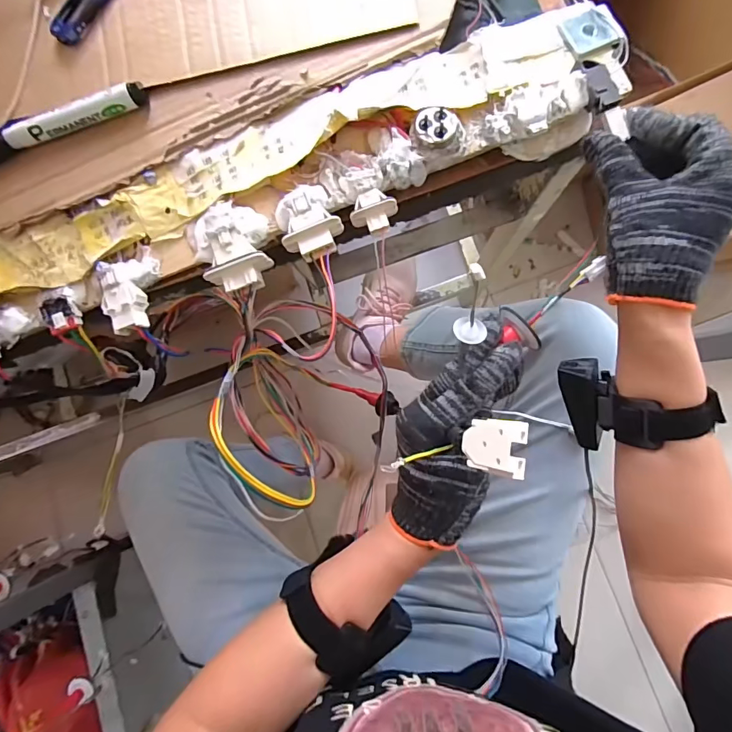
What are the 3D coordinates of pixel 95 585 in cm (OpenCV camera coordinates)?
(-43.9, 35.2, 76.4)

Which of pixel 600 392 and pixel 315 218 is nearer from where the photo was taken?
pixel 315 218

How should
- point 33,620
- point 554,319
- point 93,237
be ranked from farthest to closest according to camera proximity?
point 33,620 > point 554,319 > point 93,237

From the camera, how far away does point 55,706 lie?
831 mm

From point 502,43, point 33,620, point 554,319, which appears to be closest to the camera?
point 502,43

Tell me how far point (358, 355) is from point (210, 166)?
19.32 inches

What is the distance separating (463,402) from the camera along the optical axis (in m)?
0.288

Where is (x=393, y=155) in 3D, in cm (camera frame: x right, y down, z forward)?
(2.0, -14.3, 28.5)

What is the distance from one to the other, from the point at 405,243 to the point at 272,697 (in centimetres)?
40.6

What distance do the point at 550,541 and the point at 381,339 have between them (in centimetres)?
38.7

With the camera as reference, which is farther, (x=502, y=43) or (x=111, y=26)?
(x=111, y=26)

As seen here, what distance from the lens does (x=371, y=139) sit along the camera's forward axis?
30.0 cm

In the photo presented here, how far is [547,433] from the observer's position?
1.434 ft

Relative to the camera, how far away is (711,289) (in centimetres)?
104.1

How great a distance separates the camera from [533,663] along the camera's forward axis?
0.458 metres

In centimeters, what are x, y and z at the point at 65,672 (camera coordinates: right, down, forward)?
(-52.3, 52.9, 83.4)

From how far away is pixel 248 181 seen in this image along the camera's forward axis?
0.997 feet

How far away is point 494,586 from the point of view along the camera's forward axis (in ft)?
1.487

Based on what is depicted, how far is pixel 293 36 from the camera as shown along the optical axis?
0.307 m

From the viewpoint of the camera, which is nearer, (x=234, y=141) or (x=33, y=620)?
(x=234, y=141)

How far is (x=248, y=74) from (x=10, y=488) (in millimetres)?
1191

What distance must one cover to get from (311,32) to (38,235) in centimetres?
24.9

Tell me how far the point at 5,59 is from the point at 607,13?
45.0cm
